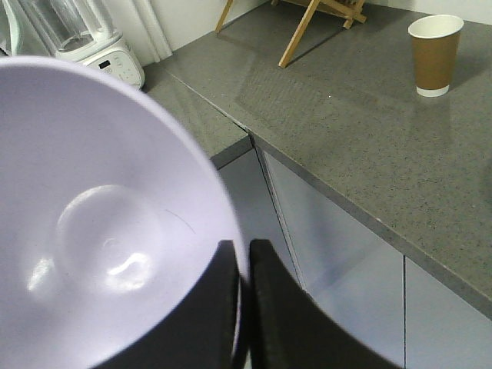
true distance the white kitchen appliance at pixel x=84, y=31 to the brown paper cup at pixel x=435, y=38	907 millimeters
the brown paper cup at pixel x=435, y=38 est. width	73 millimeters
